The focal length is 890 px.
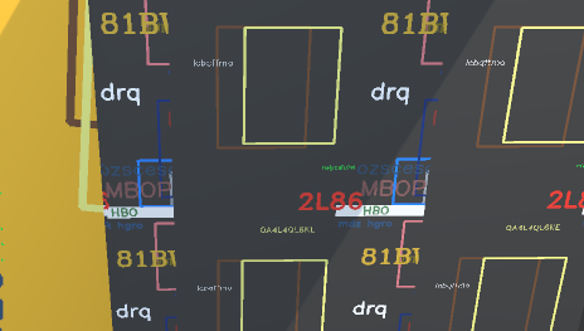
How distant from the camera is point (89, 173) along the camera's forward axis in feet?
0.769

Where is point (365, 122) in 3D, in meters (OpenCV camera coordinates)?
(0.017, -0.010, 0.202)

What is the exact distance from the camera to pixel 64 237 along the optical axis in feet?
0.798

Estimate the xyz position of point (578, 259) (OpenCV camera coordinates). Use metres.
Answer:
(0.071, 0.024, 0.225)

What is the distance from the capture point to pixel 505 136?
207mm

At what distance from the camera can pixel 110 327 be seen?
0.849 feet

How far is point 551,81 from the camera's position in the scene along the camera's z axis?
201 mm

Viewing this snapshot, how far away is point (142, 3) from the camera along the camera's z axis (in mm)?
185

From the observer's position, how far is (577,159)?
0.211m

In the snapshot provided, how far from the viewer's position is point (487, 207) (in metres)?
0.216
